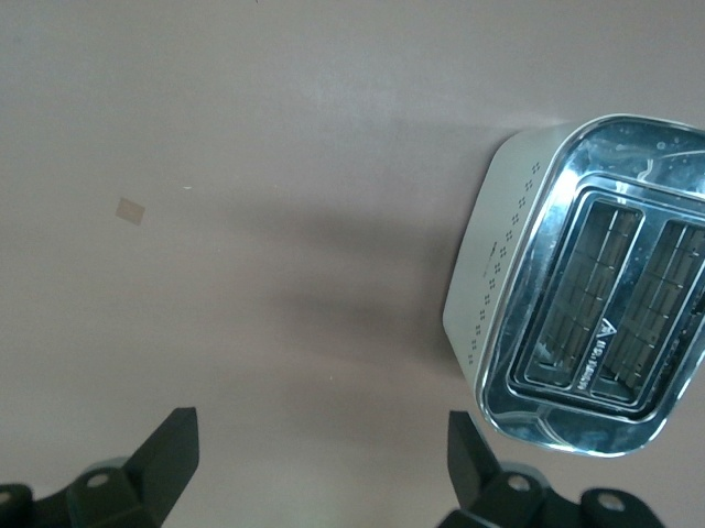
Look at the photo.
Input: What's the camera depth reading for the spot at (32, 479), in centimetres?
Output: 57.4
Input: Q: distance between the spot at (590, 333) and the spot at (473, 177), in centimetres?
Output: 21.2
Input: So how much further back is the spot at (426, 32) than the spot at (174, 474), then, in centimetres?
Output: 29.3
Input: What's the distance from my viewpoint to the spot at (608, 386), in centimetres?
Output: 33.8
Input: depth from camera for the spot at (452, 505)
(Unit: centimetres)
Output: 56.4
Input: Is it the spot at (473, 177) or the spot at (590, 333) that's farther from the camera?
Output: spot at (473, 177)
